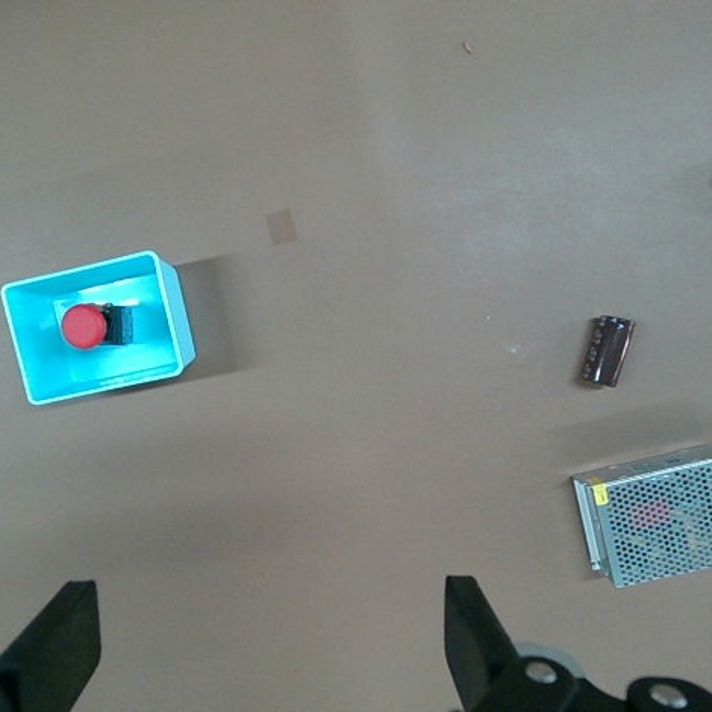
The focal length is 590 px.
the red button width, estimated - 3.7 cm
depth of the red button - 49.6 cm
